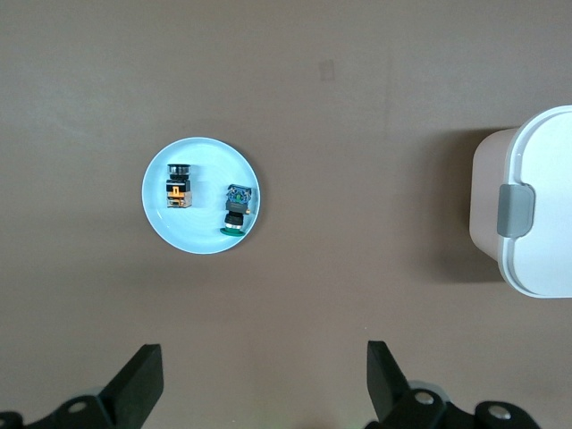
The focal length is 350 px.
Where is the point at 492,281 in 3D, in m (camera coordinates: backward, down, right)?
(-0.591, 0.108, 0.351)

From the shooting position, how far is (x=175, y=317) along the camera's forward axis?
600 mm

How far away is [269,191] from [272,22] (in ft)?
0.82

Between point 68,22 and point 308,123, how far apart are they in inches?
15.04

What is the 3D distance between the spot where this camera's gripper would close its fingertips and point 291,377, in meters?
0.52

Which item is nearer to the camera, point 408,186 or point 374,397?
point 374,397

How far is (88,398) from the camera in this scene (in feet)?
0.36

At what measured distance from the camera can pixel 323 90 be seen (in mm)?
526

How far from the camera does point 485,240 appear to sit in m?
0.49

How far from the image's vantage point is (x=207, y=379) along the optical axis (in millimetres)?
624

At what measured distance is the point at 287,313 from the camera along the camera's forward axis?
1.969 feet

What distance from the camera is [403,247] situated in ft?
1.90

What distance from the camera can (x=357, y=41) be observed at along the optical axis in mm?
513

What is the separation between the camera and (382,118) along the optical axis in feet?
1.76

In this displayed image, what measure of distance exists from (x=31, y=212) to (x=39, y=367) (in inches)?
11.22

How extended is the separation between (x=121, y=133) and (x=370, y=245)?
1.428 ft

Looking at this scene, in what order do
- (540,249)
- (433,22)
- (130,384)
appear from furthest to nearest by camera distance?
(433,22)
(540,249)
(130,384)

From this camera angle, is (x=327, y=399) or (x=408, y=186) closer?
(x=408, y=186)

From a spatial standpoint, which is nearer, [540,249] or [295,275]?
[540,249]

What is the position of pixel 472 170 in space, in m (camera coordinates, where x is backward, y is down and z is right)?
(-0.553, -0.077, 0.295)

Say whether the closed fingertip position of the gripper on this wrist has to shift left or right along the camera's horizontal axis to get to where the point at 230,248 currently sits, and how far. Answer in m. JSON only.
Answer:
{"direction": "left", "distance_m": 0.087}

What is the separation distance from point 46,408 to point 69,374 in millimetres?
84

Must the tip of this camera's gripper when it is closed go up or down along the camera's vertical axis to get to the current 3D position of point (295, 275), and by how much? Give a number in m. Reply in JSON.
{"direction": "down", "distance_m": 0.035}

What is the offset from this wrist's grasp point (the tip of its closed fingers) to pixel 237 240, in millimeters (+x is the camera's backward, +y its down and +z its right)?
(-387, -26, -72)

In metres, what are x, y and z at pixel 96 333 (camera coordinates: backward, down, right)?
(-0.604, 0.203, -0.337)

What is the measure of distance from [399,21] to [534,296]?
424 mm

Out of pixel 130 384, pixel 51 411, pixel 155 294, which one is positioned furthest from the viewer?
pixel 51 411
